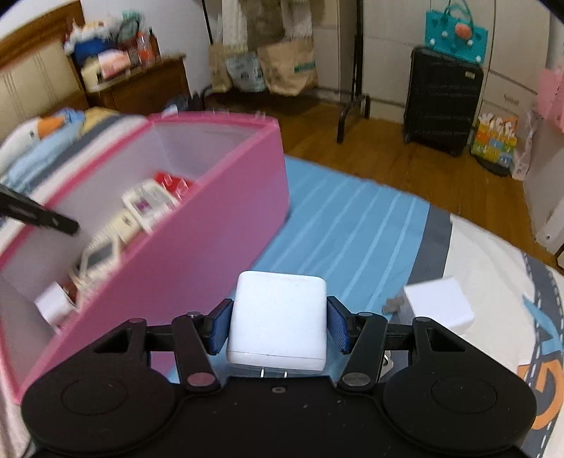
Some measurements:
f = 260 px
After a vertical flip of this frame, where would the pink box at column 197, row 239 appear: right or left? -> left
Want the black suitcase at column 442, row 102 farther from the image centre? Push it from which side, left or right? -> left
